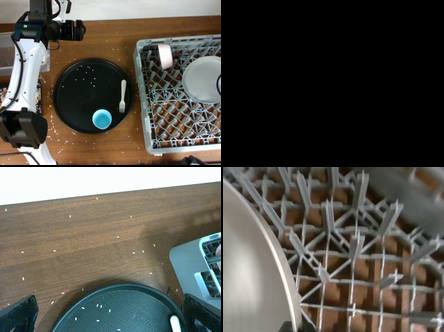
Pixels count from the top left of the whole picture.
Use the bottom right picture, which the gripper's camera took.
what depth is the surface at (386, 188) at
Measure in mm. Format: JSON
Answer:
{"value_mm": 313}
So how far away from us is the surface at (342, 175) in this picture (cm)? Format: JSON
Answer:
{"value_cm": 34}
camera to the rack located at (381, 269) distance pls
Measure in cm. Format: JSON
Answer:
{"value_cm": 31}
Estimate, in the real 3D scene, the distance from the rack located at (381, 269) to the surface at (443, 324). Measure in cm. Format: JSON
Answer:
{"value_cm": 10}
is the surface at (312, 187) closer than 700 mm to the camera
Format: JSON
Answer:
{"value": true}
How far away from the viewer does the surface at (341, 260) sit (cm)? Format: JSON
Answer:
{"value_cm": 31}
